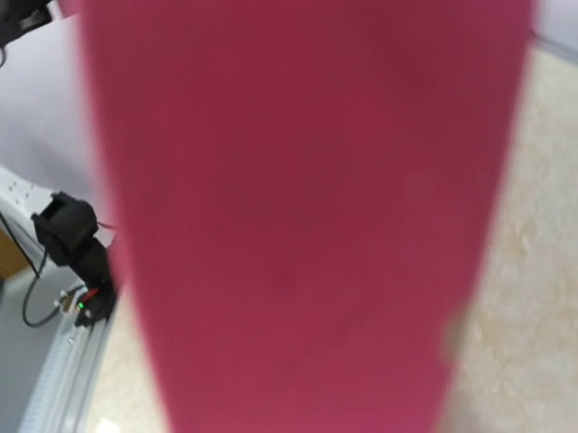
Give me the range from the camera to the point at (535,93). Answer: roughly 51.1 cm
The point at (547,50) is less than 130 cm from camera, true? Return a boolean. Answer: true
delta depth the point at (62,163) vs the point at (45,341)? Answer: roughly 15.4 cm
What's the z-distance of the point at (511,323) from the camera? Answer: roughly 31.2 cm
